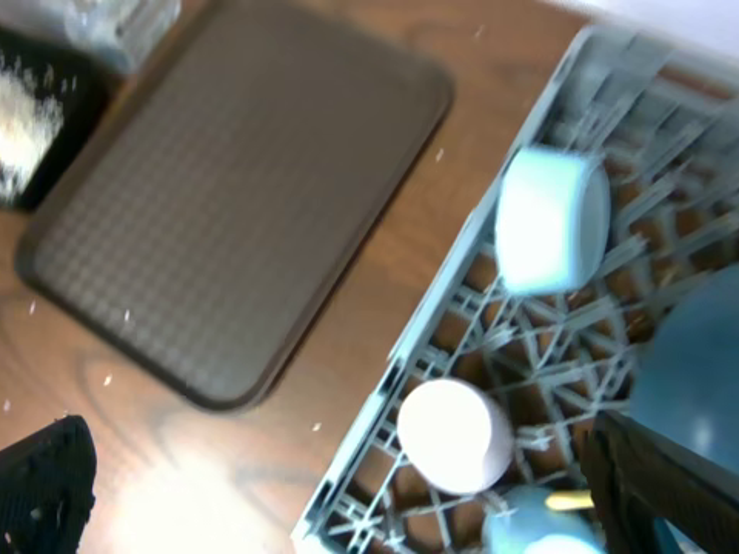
Image vertical correction to aim the gripper at the yellow spoon seen at x=568, y=499 - down
the blue plate seen at x=735, y=354 observed depth - 11.3 inches
the yellow spoon seen at x=568, y=499 lateral offset relative to the gripper - 6.6 inches to the right
approach-axis distance from the fingertips to the yellow spoon seen at x=568, y=499 - 7.2 inches
